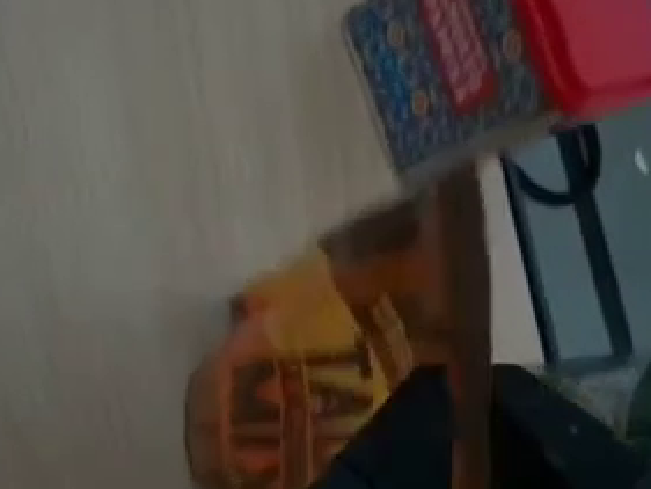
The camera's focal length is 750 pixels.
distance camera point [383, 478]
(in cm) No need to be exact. The camera is 7 centimeters from point [383, 478].
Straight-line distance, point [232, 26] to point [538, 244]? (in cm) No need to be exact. About 141 centimeters, straight-line.
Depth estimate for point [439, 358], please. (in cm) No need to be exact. I'd estimate 10 centimeters.
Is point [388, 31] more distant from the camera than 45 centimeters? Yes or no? no
